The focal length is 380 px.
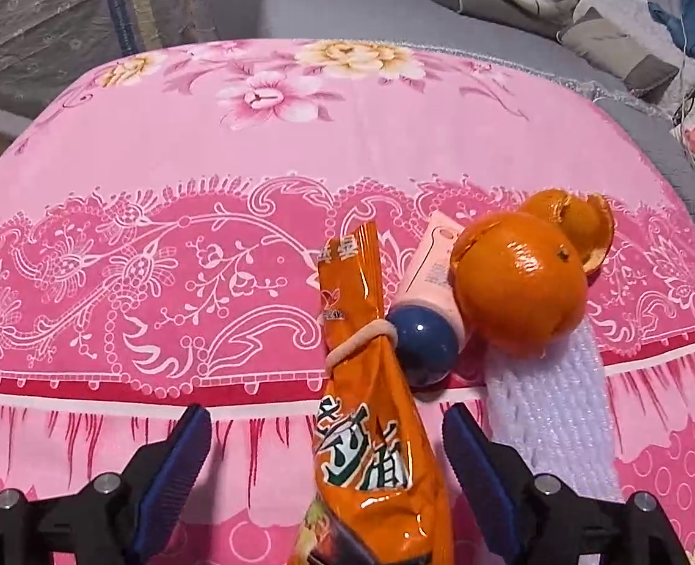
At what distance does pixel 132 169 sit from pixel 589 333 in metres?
0.280

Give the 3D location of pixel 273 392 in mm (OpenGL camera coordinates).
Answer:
(-28, -42, -138)

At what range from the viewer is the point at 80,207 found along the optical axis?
187mm

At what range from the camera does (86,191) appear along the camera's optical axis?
0.196 metres

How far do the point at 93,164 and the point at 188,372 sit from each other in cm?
18.7

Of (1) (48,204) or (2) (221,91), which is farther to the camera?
(2) (221,91)

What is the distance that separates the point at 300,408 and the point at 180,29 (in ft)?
4.158

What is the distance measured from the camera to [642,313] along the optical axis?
0.582 ft

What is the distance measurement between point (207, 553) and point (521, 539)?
0.099 metres

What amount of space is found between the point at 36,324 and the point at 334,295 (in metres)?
0.151

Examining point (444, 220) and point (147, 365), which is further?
point (444, 220)

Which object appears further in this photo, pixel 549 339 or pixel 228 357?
pixel 228 357

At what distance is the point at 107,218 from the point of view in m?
0.183

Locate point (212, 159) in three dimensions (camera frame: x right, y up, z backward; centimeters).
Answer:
(-8.4, 7.9, -21.8)

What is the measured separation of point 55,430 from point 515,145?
34.0 centimetres

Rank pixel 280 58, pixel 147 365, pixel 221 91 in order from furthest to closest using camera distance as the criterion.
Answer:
pixel 280 58, pixel 221 91, pixel 147 365

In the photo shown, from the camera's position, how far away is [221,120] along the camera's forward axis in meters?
0.248

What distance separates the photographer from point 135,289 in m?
0.157

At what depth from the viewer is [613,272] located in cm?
19.5

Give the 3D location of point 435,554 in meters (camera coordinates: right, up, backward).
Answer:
(0.024, -0.069, -0.076)

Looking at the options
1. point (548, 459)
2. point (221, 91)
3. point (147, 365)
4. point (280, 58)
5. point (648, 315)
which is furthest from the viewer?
point (280, 58)

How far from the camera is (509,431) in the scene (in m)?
0.120

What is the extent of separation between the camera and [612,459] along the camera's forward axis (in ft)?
0.370
